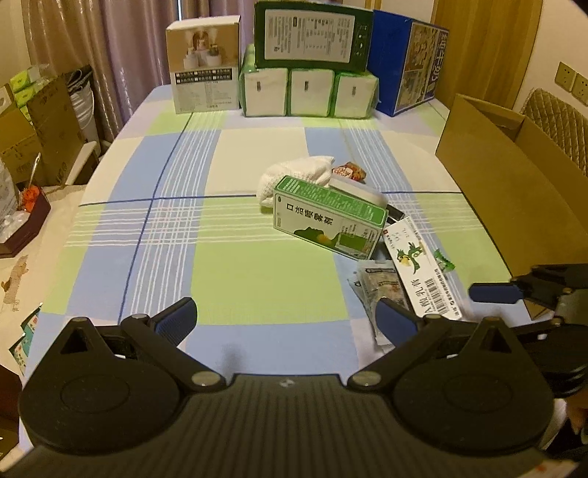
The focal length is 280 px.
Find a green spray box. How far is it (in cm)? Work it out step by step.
Position in the image: (341, 223)
Endpoints: (274, 196), (378, 237)
Apparent size = √((378 - 274)² + (237 - 196)²) = 112 px
Physical size ≈ 11.2 cm
Distance from the camera = focal length · physical size / apparent size = 280 · 11.2 / 112 = 28.0 cm
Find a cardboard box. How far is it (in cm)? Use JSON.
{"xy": [407, 52], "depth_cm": 40.8}
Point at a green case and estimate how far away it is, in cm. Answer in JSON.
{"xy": [305, 34], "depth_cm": 36.8}
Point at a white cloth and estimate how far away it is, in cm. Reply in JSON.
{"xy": [315, 168], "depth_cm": 31.0}
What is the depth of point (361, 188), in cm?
27.9
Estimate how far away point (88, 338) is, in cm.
6.6
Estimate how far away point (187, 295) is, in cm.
24.8
